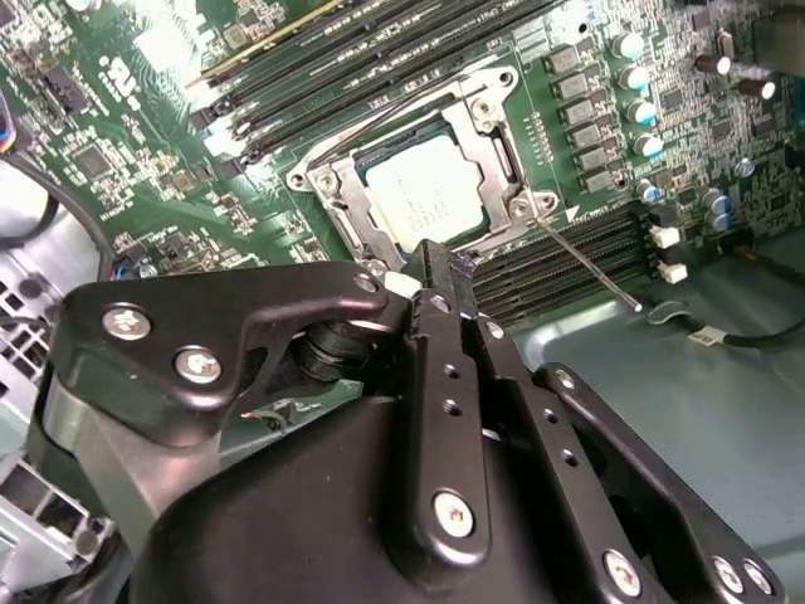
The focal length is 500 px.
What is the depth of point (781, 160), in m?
0.21
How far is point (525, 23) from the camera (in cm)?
18.2
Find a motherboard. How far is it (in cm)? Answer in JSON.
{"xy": [228, 135], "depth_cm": 18.9}
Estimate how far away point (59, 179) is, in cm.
21.2
